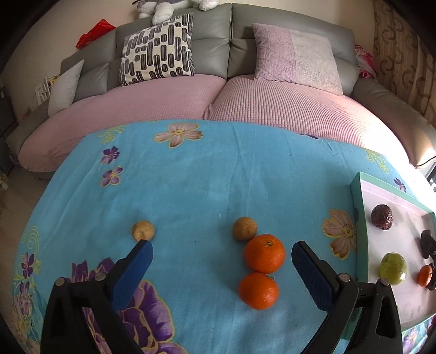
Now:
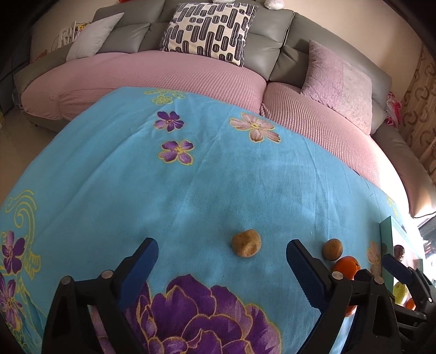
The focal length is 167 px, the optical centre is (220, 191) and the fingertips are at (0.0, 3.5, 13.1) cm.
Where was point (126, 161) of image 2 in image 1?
[83, 193]
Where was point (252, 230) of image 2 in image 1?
[143, 221]
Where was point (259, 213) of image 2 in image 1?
[162, 207]
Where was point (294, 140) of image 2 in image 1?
[220, 130]
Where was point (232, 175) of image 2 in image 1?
[144, 182]
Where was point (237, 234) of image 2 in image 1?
[133, 225]
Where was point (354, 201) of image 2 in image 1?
[299, 169]
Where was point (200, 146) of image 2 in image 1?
[127, 167]
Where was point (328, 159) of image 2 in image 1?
[263, 135]
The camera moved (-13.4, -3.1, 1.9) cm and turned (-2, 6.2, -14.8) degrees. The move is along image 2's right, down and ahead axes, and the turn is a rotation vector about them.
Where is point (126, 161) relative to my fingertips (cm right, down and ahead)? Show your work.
Match in image 1: (83, 193)
Lens distortion: too large to triangulate
Depth by eye ≈ 15.7 cm
Right of the camera ≈ -10.1 cm
Down from the camera ≈ -3.2 cm
Offset = (right, down, depth) − fingertips = (-10.1, -3.2, 15.7) − (0.0, 3.5, 13.1) = (-10.1, -6.7, 2.6) cm
Between the fingers? no
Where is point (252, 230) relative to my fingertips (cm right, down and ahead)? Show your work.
Match in image 1: (143, 221)
Lens distortion: too large to triangulate
Depth by eye ≈ 13.7 cm
Right of the camera = (x − centre x) × depth ÷ focal length = (252 − 220) × 13.7 ÷ 167 = 2.6 cm
Down from the camera = (y − centre y) × depth ÷ focal length = (230 − 191) × 13.7 ÷ 167 = 3.2 cm
Offset = (right, down, depth) − fingertips = (2.6, 3.2, 13.7) − (0.0, 3.5, 13.1) = (2.6, -0.3, 0.6) cm
Between the fingers? maybe
